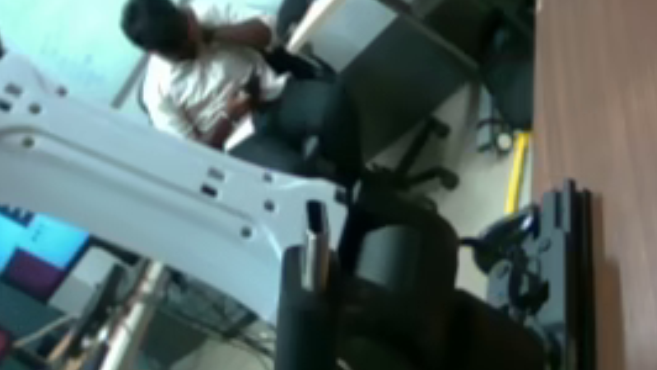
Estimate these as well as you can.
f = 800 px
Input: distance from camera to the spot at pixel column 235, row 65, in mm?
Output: 2663 mm
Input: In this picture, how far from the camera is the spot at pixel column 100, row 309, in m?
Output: 1.773 m
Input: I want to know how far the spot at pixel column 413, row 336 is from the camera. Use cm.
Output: 37.8 cm
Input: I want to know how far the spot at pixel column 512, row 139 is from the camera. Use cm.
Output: 243.8 cm
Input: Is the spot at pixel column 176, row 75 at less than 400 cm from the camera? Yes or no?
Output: yes
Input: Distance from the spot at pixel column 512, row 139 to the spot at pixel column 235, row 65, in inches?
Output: 36.7 in
